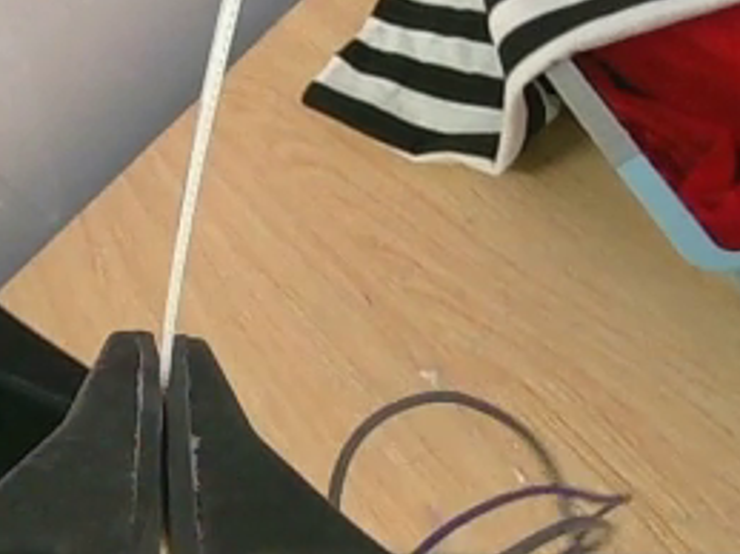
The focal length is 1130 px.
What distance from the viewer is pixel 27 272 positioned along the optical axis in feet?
2.378

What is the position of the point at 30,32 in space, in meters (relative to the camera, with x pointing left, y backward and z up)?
(0.219, -0.696, 0.158)

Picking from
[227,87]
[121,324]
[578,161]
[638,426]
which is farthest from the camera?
[227,87]

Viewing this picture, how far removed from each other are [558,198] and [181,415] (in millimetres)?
452

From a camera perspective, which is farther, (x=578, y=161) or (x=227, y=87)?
(x=227, y=87)

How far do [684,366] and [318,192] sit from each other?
0.231 m

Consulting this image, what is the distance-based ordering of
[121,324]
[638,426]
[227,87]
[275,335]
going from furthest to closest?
1. [227,87]
2. [121,324]
3. [275,335]
4. [638,426]

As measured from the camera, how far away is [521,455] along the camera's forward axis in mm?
489

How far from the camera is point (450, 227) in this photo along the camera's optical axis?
56.9 centimetres

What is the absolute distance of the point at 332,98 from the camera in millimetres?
635

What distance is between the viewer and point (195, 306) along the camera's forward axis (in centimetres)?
62.7

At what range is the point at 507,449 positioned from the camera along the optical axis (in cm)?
49.2

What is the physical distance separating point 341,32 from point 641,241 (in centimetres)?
25.7

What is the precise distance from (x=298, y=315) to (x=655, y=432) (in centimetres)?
19.6

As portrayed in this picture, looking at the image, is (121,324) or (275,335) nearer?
(275,335)

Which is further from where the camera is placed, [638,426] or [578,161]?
[578,161]

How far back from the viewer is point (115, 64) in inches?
29.16

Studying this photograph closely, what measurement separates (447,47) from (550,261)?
0.158m

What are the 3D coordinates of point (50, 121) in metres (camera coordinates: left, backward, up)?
(0.217, -0.737, 0.106)

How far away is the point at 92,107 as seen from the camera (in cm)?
74.9

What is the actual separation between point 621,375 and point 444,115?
0.181m

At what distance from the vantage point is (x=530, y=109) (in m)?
0.520

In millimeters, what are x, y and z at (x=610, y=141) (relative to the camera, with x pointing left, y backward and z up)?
(-89, -442, 52)
